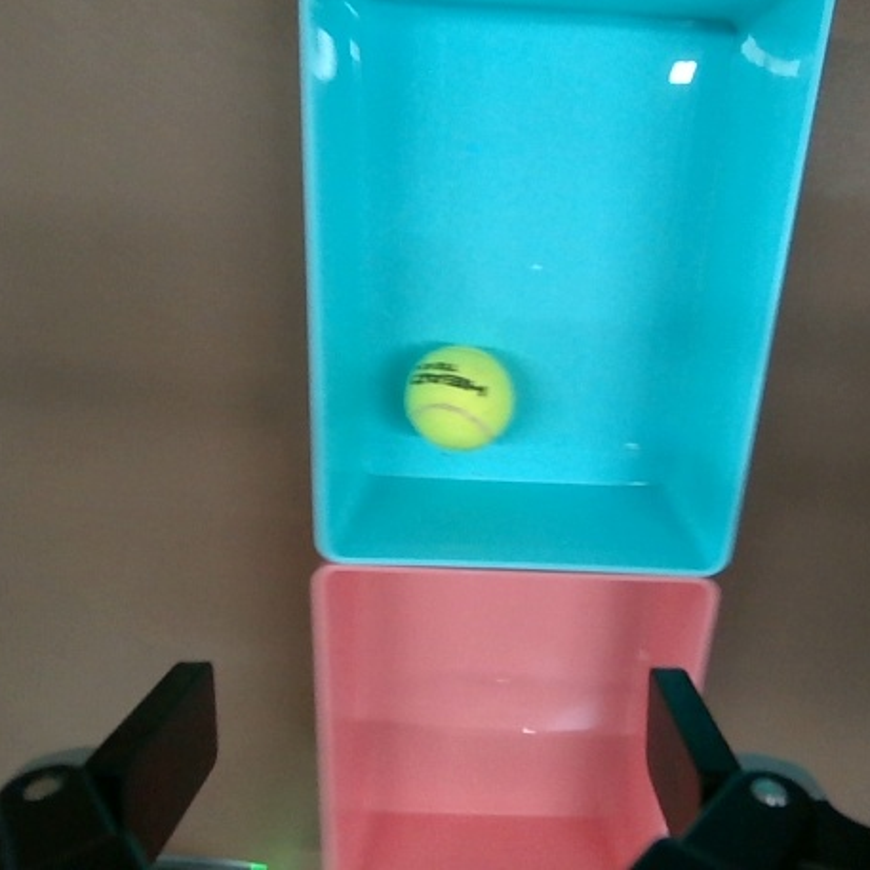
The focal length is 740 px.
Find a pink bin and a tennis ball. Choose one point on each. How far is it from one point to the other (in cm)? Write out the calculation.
Pink bin: at (520, 718), depth ≈ 59.0 cm
Tennis ball: at (457, 396), depth ≈ 42.5 cm
Difference in the image plane ≈ 25.8 cm
Depth difference = 59.0 - 42.5 = 16.5 cm
Total distance = √(difference in the image plane² + depth difference²) = √(25.8² + 16.5²) = 30.6 cm
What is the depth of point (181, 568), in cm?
52.5
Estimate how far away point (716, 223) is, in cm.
42.2
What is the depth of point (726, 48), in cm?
40.7
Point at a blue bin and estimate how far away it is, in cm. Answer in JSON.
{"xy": [328, 336], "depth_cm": 37.4}
